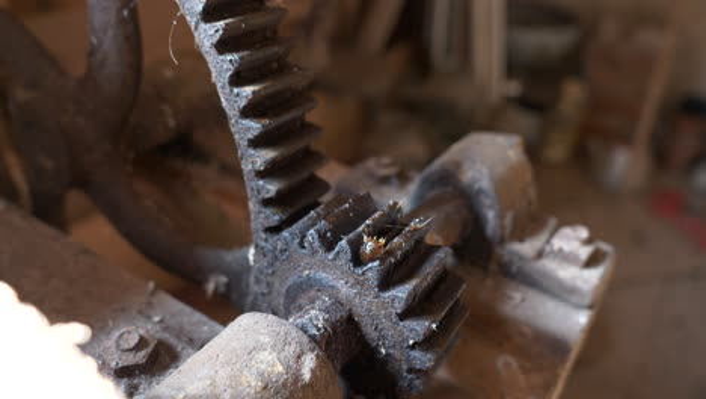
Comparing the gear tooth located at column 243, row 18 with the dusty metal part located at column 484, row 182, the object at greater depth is the dusty metal part.
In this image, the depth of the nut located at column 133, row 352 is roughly 0.50 m.
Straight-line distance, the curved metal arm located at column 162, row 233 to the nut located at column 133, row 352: 0.13 m.
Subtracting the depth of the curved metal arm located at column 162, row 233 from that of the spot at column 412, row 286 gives -0.13 m.
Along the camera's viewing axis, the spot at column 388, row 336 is 0.49 m out.
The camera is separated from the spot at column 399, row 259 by 0.49 m.
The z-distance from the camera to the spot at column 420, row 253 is 0.51 m.
